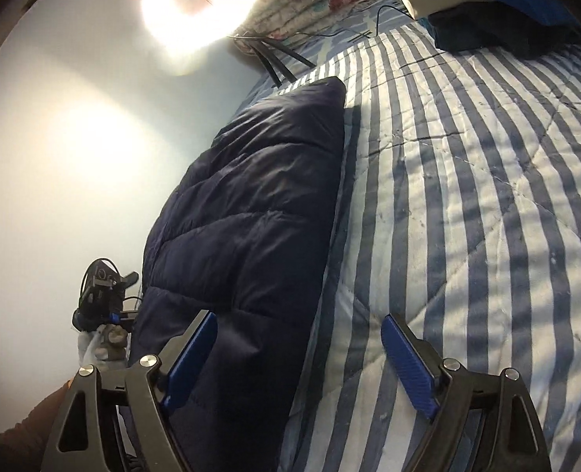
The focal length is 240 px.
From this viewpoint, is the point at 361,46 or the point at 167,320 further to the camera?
the point at 361,46

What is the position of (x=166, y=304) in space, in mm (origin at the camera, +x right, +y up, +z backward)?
(-100, -55, -171)

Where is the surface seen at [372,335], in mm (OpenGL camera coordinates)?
(42, -50, -111)

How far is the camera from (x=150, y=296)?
19.6cm

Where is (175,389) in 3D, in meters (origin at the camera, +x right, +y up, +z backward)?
(-0.038, -0.049, -0.060)

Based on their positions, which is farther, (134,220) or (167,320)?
(134,220)

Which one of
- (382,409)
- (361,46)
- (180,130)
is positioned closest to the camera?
(382,409)

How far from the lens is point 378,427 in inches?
3.19

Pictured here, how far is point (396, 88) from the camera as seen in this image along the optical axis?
19.5cm

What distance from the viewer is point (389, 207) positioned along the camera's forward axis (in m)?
0.141

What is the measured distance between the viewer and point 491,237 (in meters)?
0.089

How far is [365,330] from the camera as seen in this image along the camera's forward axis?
11.5 centimetres

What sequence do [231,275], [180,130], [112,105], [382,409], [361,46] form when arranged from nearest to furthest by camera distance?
[382,409], [231,275], [361,46], [112,105], [180,130]

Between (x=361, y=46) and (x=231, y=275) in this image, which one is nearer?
(x=231, y=275)

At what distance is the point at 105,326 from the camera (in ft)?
0.993

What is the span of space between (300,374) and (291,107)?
7.63 inches

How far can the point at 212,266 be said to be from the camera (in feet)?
0.474

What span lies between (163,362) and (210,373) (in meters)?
0.045

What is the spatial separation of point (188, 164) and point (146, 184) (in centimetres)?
15.9

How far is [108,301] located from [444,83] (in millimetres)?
539

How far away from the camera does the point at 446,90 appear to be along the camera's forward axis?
0.148 m

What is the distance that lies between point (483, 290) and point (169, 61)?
1020 millimetres

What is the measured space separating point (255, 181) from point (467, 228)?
5.21 inches
